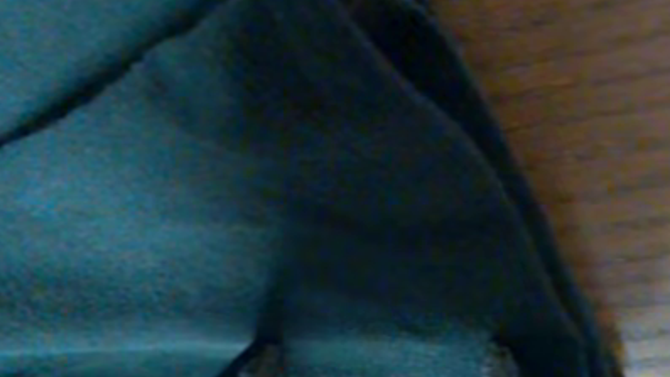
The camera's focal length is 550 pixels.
I need to know if the surface at (x=142, y=34) is closer than 0.07 m to the camera. True or false?
false
How far off is the surface at (x=118, y=313) from whoever took this picture?
Approximately 0.111 m.
Would you say the surface at (x=422, y=9) lies more than 0.16 m from where the camera is? True or false?
false
